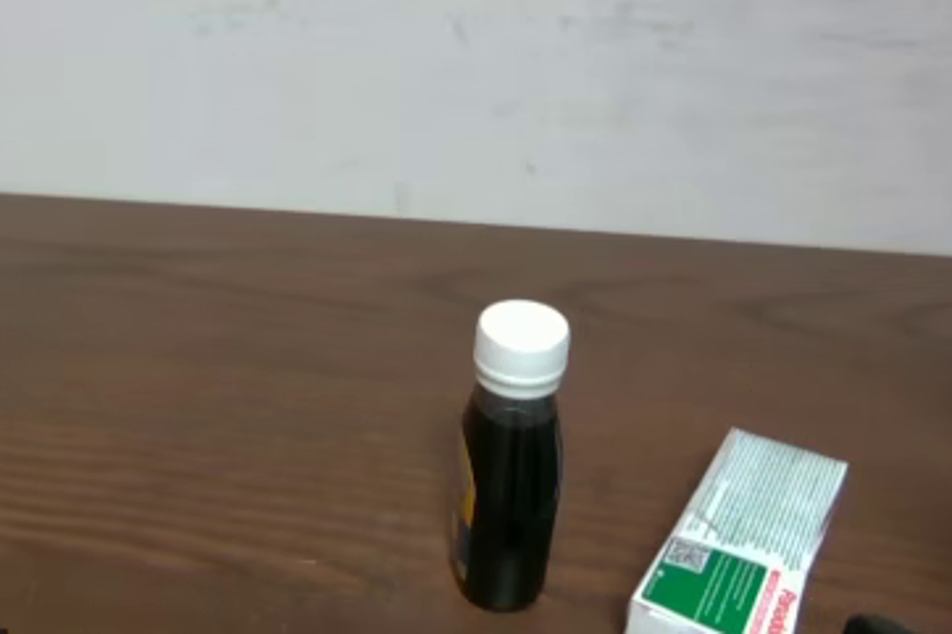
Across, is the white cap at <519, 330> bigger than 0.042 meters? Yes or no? no
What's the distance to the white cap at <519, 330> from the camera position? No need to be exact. 0.27 meters
